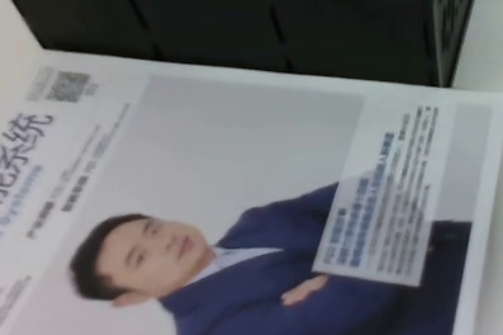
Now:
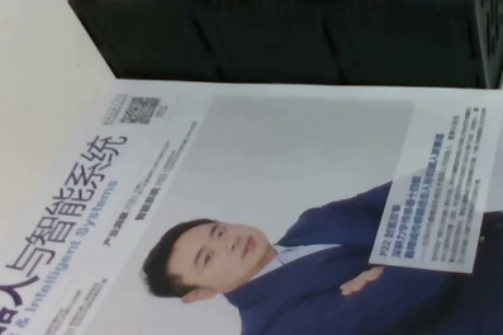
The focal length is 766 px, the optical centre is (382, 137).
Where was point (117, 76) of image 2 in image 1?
[43, 47]
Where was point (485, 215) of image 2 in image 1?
[434, 224]
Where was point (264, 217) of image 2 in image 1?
[201, 215]
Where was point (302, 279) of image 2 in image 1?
[241, 286]
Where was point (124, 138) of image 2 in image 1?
[50, 118]
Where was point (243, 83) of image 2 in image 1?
[182, 62]
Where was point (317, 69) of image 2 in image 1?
[262, 54]
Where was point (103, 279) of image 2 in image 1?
[26, 276]
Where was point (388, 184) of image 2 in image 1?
[334, 185]
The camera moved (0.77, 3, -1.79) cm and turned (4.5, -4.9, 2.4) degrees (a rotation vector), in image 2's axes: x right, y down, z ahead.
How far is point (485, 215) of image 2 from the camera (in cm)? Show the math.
Same point in image 1: (434, 224)
Lens distortion: small
Corrected for the turn = (434, 224) rotated by (-4.5, 4.9, -2.4) degrees = (506, 283)
Disparity in y = 283 - 215 = 68 px
Pixels from centre = 283 - 137 = 146 px
Depth = (focal length * move down - pixels from centre * move ahead) / disparity = (766 * 3 - 146 * (-1.79)) / 68 = (2298 - (-261.34)) / 68 = 2559.34 / 68 = 37.6 cm
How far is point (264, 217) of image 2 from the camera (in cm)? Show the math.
Same point in image 1: (201, 215)
Lens distortion: small
Corrected for the turn = (201, 215) rotated by (-4.5, 4.9, -2.4) degrees = (272, 281)
Disparity in y = 281 - 217 = 64 px
Pixels from centre = 281 - 137 = 144 px
Depth = (focal length * move down - pixels from centre * move ahead) / disparity = (766 * 3 - 144 * (-1.79)) / 64 = (2298 - (-257.76)) / 64 = 2555.76 / 64 = 39.9 cm
